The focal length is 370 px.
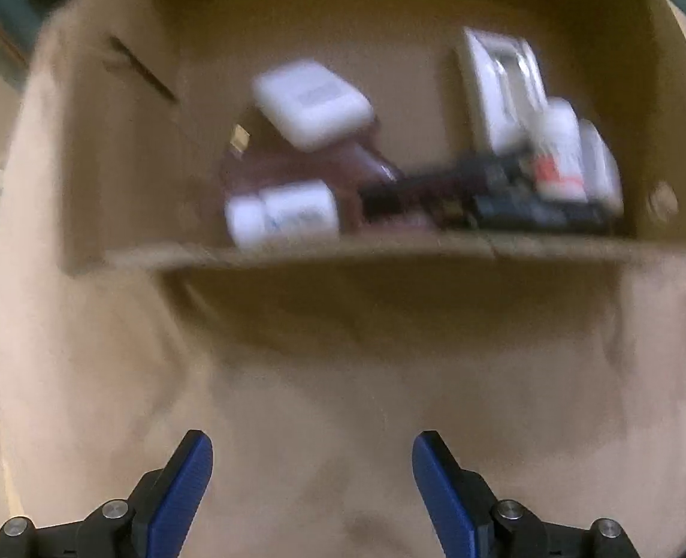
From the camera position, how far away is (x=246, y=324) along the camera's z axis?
0.17 meters

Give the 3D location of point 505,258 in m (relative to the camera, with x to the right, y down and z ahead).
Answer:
(0.087, -0.013, 0.184)

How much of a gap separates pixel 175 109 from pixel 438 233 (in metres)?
0.16

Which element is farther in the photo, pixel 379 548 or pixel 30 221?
pixel 30 221

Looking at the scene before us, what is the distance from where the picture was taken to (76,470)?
0.462ft

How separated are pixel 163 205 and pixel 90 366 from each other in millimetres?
94

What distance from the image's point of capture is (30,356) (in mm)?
159

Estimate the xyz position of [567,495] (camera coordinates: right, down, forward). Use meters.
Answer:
(0.126, 0.109, 0.147)

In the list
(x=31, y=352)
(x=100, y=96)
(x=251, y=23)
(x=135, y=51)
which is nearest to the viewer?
(x=100, y=96)

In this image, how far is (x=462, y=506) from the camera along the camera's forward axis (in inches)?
2.95

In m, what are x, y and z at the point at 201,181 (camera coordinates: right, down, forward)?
(-0.073, -0.054, 0.182)

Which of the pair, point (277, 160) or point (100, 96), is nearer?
point (100, 96)

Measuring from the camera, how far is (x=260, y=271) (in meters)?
0.18

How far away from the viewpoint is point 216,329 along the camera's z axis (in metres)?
0.17

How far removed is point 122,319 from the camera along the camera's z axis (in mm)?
166

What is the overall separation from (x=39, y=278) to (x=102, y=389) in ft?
0.29

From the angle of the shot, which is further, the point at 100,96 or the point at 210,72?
the point at 210,72

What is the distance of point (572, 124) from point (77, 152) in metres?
0.21

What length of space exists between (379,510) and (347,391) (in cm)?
5.9

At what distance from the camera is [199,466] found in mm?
92

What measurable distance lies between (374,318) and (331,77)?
0.12 meters

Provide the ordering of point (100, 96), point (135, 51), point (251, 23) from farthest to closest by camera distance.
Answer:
1. point (251, 23)
2. point (135, 51)
3. point (100, 96)

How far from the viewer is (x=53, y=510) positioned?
13.2cm
